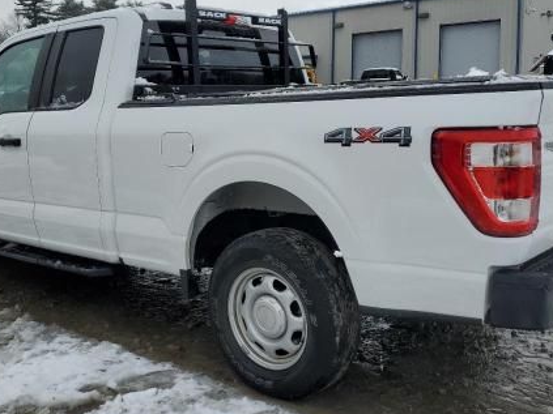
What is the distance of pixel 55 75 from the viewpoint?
4.59 metres

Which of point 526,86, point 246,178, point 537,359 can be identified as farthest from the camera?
point 537,359

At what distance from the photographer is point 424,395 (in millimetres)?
3610

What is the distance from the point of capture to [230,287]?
3558mm

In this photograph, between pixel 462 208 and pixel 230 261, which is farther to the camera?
pixel 230 261

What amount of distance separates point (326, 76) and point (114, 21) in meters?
26.8

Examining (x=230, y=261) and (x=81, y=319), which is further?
(x=81, y=319)

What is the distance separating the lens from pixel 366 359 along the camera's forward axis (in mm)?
4056

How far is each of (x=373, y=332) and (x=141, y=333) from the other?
4.88 ft

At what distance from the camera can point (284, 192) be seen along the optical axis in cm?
352

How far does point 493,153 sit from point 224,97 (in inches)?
56.9

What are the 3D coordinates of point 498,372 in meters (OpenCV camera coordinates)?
(1.23, 0.92, 3.90)

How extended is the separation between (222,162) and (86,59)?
1.50m

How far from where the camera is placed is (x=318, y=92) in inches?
125

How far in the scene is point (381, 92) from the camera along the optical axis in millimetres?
2910

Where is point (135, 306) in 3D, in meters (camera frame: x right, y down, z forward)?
(-1.03, 0.72, 5.04)

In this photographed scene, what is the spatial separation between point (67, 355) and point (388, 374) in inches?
72.8

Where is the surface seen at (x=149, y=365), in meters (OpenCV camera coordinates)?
(-0.72, 0.90, 3.93)

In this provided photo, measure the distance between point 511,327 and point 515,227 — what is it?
39cm

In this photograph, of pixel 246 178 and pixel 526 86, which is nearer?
pixel 526 86

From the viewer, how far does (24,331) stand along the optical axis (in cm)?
446

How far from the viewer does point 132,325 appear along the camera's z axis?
4.61 m

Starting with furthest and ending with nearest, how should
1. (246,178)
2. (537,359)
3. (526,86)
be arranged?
(537,359)
(246,178)
(526,86)
